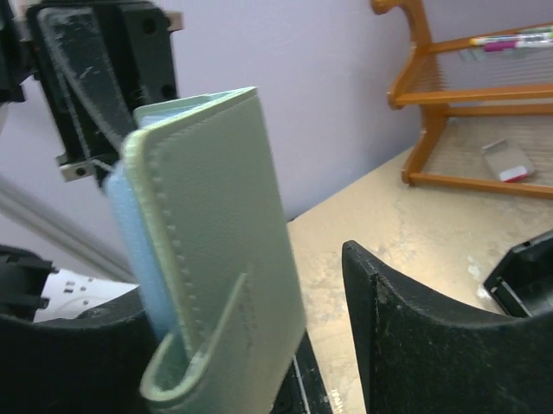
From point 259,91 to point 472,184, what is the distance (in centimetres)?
37.6

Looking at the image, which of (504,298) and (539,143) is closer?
(504,298)

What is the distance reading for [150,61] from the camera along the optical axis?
6.97 inches

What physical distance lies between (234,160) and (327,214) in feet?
1.92

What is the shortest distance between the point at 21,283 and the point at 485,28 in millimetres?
740

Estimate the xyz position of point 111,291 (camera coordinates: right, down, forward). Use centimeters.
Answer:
(-19.2, 9.9, 39.5)

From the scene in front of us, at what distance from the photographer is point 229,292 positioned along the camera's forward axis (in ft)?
0.32

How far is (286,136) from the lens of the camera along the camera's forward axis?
2.135 feet

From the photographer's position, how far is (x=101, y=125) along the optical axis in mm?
168

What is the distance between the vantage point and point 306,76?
23.19 inches

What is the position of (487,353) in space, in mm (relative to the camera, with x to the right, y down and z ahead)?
(30, 21, 48)

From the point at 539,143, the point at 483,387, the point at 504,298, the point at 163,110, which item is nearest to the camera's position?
the point at 483,387

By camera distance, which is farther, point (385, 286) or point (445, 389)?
point (385, 286)

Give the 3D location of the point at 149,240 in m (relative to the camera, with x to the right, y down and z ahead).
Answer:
(-0.027, 0.007, 0.073)

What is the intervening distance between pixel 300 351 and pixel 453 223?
1.011 ft

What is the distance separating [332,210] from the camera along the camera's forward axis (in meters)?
0.68

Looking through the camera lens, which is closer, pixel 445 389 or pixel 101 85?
pixel 445 389

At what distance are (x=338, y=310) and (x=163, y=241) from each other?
498mm

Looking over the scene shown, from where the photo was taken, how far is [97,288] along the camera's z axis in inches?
15.31

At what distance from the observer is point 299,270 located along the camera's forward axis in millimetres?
629

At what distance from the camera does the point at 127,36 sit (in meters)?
0.17

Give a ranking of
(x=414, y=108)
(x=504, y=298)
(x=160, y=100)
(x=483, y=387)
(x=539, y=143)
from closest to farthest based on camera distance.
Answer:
(x=483, y=387) → (x=160, y=100) → (x=504, y=298) → (x=539, y=143) → (x=414, y=108)

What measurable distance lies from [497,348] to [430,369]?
0.02m
